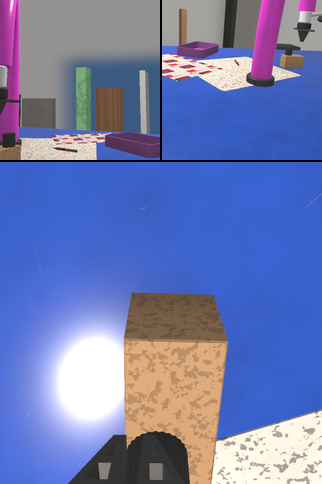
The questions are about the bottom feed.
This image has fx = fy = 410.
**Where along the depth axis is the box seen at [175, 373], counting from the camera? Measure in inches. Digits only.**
6.9

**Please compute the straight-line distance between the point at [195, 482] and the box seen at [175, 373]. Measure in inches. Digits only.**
2.6

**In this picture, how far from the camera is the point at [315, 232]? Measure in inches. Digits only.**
7.9

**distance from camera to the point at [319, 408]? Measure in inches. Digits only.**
9.8

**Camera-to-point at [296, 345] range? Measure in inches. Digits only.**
9.0

